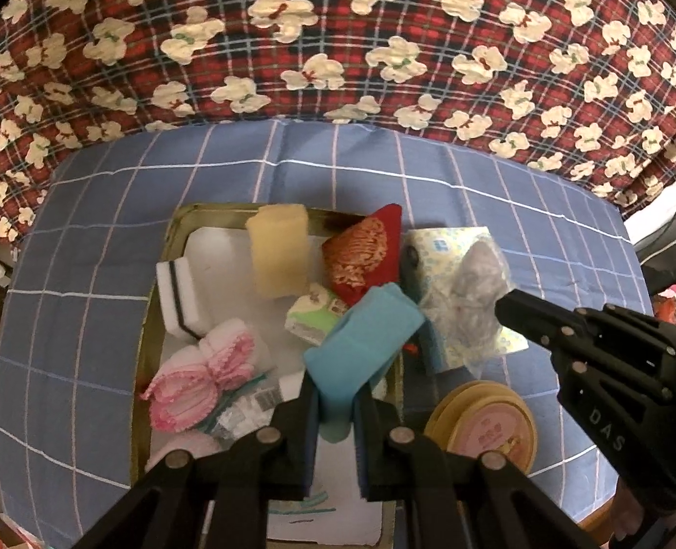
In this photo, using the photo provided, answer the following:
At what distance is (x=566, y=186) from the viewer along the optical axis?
453 mm

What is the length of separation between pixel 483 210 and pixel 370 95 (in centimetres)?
21.7

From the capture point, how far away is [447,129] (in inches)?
16.15

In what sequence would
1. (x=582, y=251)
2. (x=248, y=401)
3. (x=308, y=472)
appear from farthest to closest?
(x=582, y=251) → (x=248, y=401) → (x=308, y=472)

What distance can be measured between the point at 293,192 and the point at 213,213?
10.1cm

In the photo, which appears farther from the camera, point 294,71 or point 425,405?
point 294,71

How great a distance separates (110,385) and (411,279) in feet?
1.001

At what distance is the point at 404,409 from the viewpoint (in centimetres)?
23.7

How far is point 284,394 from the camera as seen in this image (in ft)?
0.661

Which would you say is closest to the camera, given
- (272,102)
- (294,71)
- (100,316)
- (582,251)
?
(100,316)

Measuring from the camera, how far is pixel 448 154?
408mm

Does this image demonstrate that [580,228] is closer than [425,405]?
No

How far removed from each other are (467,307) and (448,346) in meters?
0.078

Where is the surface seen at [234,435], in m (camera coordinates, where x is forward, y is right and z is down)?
(0.175, -0.072, 0.110)

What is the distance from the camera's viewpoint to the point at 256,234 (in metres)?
0.199

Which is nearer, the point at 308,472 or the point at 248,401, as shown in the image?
the point at 308,472

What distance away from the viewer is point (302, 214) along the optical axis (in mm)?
207

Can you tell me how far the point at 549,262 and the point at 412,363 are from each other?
27.3 centimetres

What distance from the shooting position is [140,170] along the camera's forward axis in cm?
31.7

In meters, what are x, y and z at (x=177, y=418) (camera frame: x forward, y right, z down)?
(0.165, -0.111, 0.096)

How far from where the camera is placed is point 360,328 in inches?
4.38

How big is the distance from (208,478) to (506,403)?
0.232m

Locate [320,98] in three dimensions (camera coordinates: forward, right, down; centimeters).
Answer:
(34.7, -2.2, -23.6)
